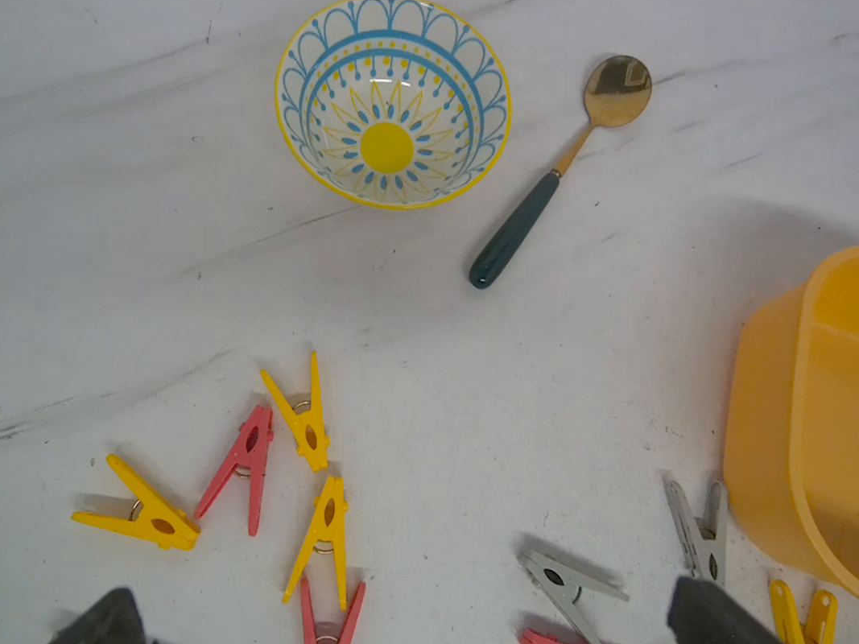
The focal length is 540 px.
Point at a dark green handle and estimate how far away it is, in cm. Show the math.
Pixel: (506, 241)
Edges: (473, 285), (557, 173)
Size in pixels = sqrt((557 - 473)^2 + (285 - 173)^2) = 140 px
Real size ≈ 8.6 cm
Depth = focal length * real size / size in pixels = 540 * 8.6 / 140 = 33.2 cm
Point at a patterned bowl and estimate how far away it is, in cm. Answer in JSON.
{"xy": [394, 84], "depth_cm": 32.1}
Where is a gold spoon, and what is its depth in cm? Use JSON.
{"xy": [619, 87], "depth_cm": 33.4}
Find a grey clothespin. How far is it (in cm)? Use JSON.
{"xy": [559, 580], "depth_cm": 26.9}
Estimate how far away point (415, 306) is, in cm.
30.2
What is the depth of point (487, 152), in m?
0.276
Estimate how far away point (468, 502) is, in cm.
27.8
